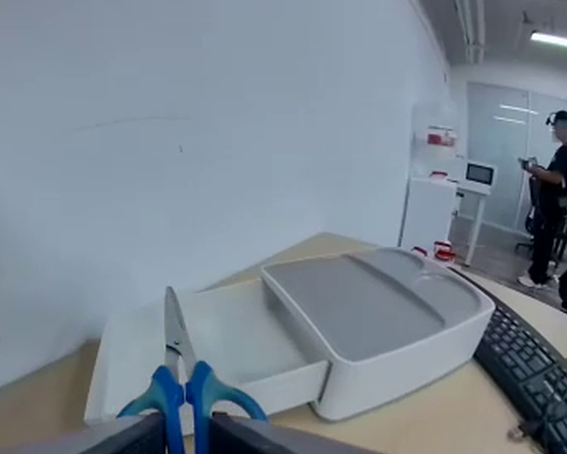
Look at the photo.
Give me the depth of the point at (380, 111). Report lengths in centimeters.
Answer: About 109.9 centimeters from the camera.
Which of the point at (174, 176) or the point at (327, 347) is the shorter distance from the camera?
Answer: Going with the point at (327, 347).
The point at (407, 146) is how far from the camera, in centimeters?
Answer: 155.3 centimeters.
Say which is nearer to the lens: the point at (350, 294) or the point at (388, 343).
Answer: The point at (388, 343).
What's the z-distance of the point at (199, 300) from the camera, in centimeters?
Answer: Somewhere near 30.4 centimeters.
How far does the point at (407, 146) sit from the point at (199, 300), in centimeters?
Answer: About 161.5 centimeters.
